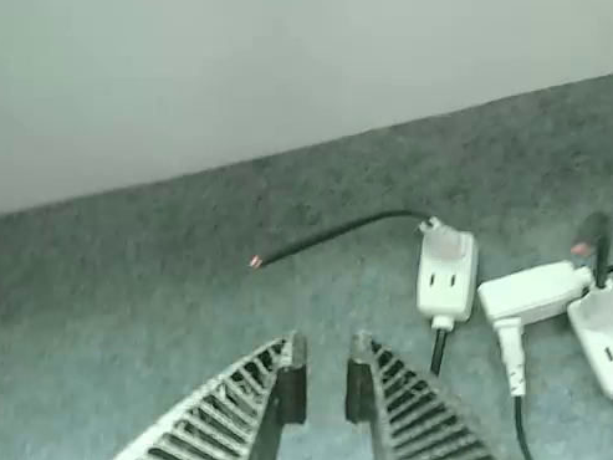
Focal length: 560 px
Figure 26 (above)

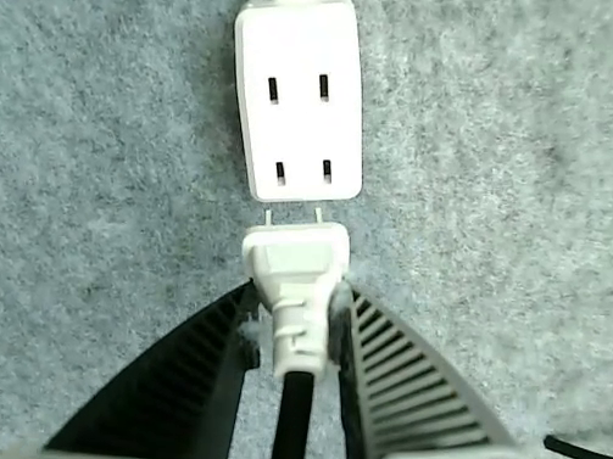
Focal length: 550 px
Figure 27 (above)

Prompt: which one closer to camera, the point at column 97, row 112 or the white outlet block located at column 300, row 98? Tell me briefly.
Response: That would be the white outlet block located at column 300, row 98.

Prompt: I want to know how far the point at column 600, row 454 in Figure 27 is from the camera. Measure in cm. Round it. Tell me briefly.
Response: I'd say 18 cm.

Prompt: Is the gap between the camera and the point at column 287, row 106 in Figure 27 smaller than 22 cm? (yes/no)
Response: yes

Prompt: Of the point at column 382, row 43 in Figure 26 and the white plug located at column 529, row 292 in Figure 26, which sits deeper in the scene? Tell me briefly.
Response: It would be the point at column 382, row 43 in Figure 26.

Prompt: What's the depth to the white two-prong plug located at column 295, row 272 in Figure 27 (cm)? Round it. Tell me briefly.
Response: The depth is 12 cm.

